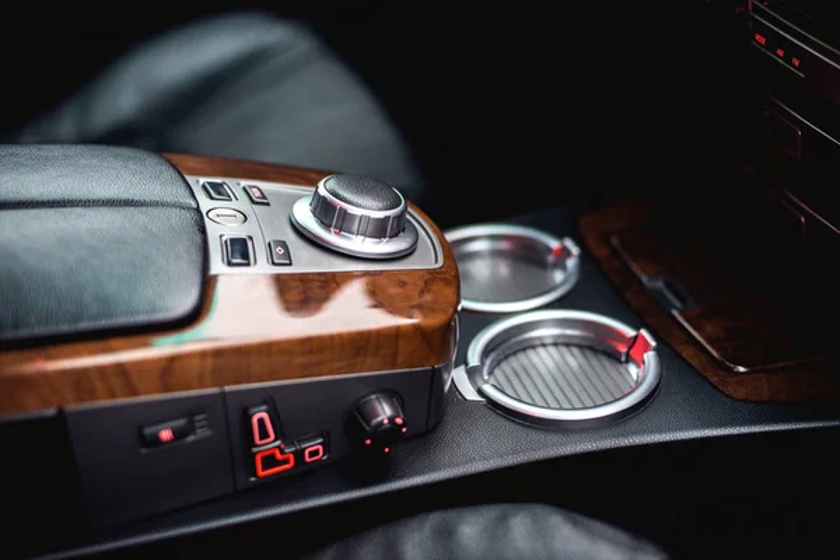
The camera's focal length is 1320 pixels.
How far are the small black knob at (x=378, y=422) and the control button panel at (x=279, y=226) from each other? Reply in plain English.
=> My estimate is 4.3 inches.
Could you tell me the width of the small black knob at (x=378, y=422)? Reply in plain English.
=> I'd say 1.0 inches.
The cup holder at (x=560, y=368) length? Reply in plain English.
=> About 4.3 inches.
